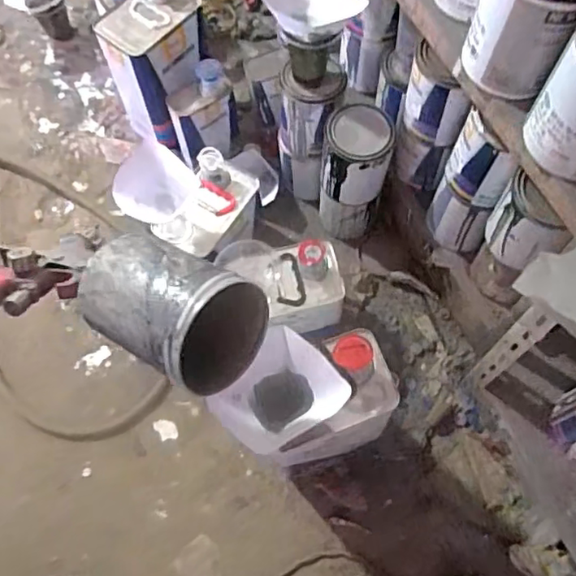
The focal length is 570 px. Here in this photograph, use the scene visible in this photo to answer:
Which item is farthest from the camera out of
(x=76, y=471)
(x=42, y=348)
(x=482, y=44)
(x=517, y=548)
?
(x=42, y=348)

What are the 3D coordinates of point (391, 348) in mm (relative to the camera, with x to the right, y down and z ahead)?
(188, 109, 1025)

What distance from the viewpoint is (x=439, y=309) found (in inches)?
40.50

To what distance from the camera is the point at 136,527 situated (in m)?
0.92

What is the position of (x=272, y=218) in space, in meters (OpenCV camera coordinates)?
(-0.028, -0.137, 1.138)

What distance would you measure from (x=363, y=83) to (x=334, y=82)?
0.16 meters

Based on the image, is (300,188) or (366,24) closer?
(366,24)

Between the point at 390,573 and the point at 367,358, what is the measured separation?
0.43 m

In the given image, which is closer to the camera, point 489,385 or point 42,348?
point 489,385

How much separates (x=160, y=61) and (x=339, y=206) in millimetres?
404

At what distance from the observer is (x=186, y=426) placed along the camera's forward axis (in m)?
0.98

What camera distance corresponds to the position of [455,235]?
92.8 centimetres

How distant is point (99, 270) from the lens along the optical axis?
0.43 m

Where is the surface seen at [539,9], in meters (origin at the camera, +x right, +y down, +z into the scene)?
(0.242, -0.267, 0.543)

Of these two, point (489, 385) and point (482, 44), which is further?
point (489, 385)

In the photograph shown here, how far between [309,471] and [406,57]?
0.68 m

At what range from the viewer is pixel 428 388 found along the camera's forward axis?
98.2cm

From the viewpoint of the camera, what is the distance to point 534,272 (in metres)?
0.40

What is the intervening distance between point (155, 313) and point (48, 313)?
778 mm

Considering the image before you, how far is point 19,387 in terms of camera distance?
1.02 meters

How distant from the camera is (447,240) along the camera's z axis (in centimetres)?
94.5

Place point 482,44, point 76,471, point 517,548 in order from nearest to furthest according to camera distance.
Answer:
point 482,44 → point 517,548 → point 76,471

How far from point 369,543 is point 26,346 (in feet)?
2.27
